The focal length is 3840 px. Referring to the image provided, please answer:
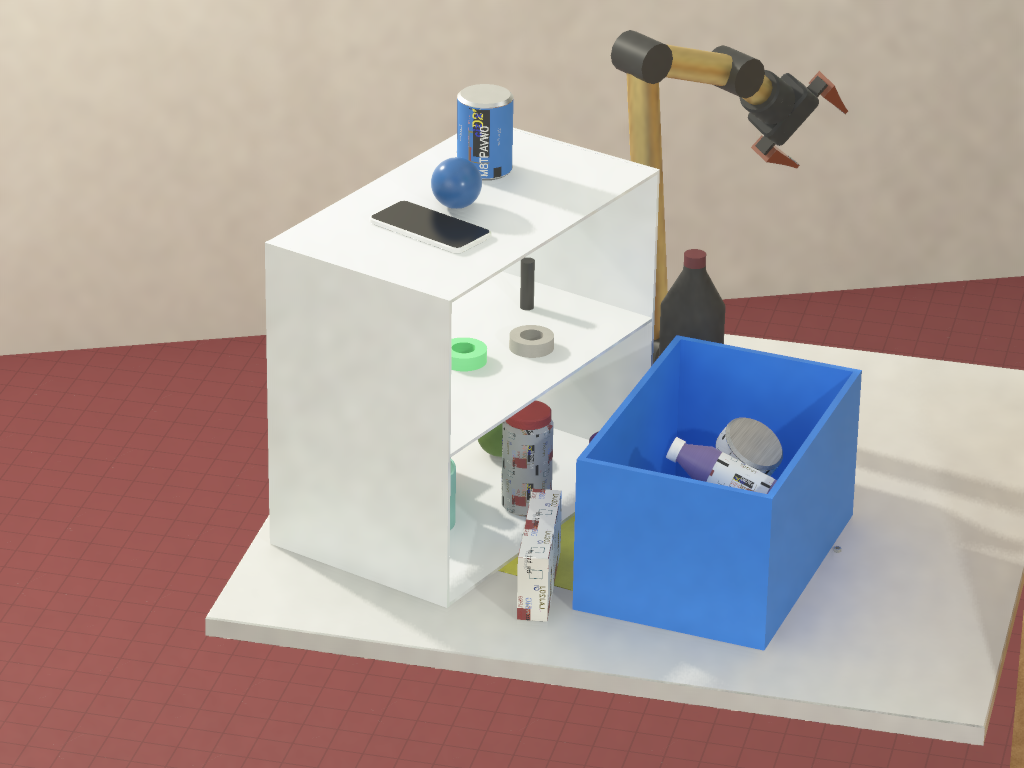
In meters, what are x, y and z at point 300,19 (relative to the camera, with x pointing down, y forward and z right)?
(-0.682, 7.181, -0.396)

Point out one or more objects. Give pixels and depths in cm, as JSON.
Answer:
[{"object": "phone", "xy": [430, 227], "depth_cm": 490.9}]

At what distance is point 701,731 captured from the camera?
6224 mm

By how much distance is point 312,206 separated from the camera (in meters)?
7.363

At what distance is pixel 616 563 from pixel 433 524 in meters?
0.239

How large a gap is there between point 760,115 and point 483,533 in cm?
72.8

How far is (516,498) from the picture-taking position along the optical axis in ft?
16.836

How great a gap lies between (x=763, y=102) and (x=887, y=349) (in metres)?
2.184

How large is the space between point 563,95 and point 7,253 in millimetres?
1103

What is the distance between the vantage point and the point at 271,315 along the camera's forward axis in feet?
16.152

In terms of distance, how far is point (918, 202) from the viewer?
25.020 feet

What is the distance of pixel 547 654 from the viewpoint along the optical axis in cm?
484.7

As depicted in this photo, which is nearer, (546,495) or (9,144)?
(546,495)

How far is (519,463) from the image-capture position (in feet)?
16.751

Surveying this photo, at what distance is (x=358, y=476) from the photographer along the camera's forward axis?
494.4 cm

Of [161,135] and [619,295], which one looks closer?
[619,295]

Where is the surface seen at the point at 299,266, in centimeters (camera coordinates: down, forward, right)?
(-14.9, 486.2, -26.9)

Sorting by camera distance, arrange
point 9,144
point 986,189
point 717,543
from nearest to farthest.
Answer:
point 717,543 → point 9,144 → point 986,189
